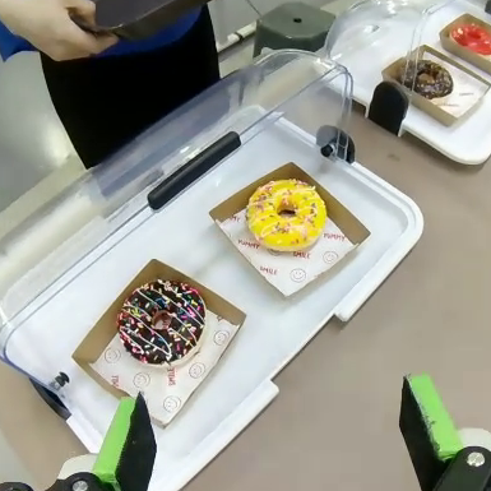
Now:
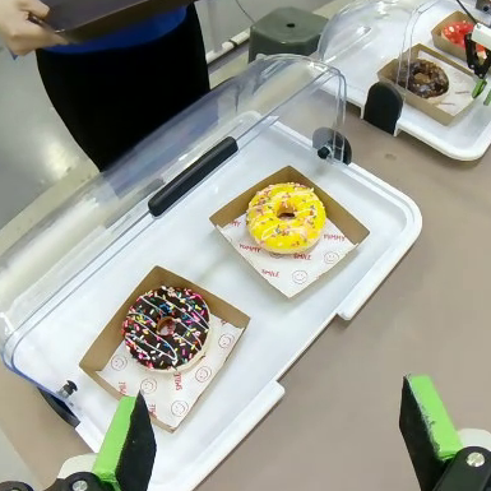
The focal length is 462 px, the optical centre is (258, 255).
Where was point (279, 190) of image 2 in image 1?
[281, 187]
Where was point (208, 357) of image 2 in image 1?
[203, 353]
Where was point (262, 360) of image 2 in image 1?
[256, 358]
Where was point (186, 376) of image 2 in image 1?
[180, 372]
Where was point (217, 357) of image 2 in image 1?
[212, 354]
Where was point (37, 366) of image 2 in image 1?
[29, 357]
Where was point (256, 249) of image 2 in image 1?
[255, 245]
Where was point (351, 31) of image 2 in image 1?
[359, 29]
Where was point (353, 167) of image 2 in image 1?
[356, 167]
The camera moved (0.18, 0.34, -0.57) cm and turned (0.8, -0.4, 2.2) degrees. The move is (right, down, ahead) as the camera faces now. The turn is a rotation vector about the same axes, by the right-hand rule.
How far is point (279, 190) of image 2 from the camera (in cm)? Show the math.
In image 1: (281, 187)
Lens distortion: small
Corrected for the turn = (281, 187) rotated by (-0.8, 0.4, -2.2) degrees = (282, 193)
Shift in x = 282 − 279 = 3 px, too small to triangulate
Estimated depth ≈ 55.2 cm
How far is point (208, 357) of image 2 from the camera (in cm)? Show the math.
In image 1: (203, 353)
Lens distortion: small
Corrected for the turn = (203, 353) rotated by (-0.8, 0.4, -2.2) degrees = (210, 362)
Shift in y = 362 − 357 = 5 px, too small to triangulate
Estimated depth ≈ 46.6 cm
